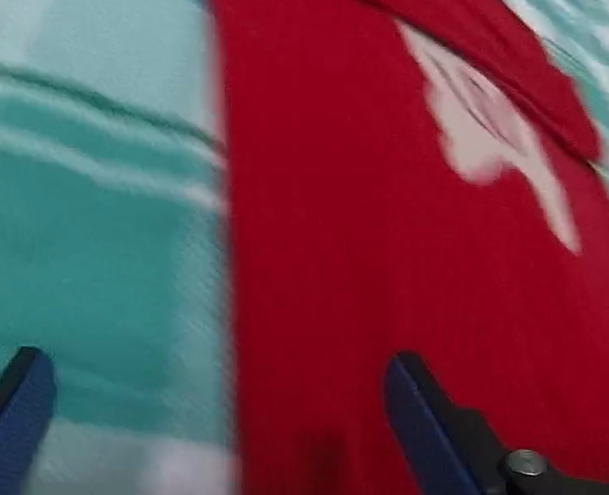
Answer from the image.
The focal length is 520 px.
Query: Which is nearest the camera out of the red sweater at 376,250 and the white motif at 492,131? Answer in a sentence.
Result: Between the red sweater at 376,250 and the white motif at 492,131, the lens is nearest to the red sweater.
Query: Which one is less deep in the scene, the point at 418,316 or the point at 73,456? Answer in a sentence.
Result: Measured from the camera, the closer of the point at 418,316 and the point at 73,456 is the point at 73,456.
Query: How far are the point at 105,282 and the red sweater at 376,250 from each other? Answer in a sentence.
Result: The distance from the point at 105,282 to the red sweater at 376,250 is 9.6 centimetres.
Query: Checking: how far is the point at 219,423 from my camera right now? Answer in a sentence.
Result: By my estimate, the point at 219,423 is 13.6 centimetres from the camera.
